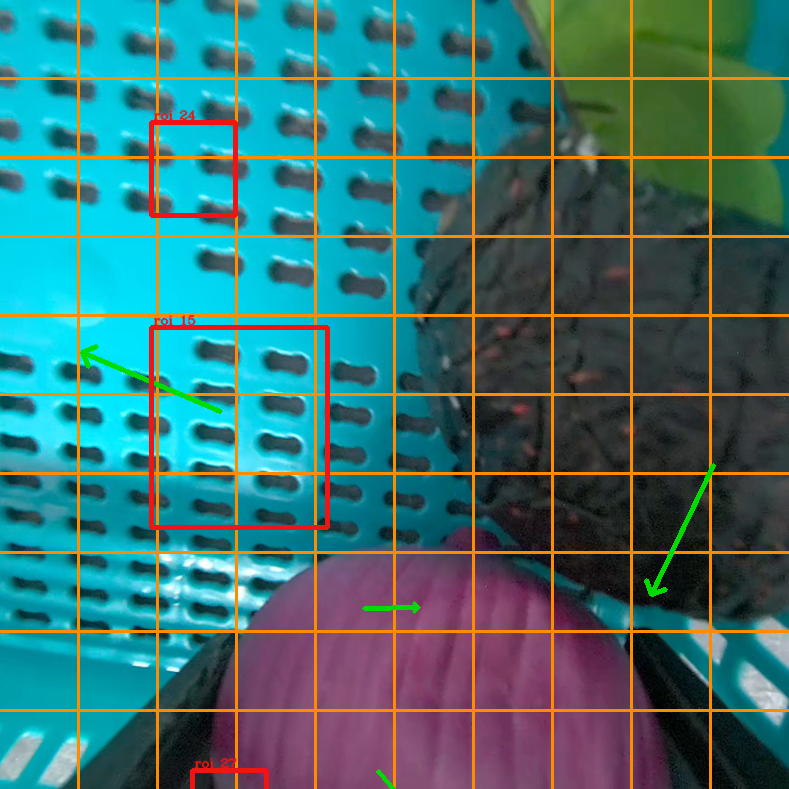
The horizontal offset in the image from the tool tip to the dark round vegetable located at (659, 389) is 2.7 centimeters to the right.
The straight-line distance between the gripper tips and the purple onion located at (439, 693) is 3.7 centimeters.
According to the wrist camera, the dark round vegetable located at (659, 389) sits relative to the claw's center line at 6.4 centimeters up.
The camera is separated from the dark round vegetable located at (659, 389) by 5.4 centimeters.
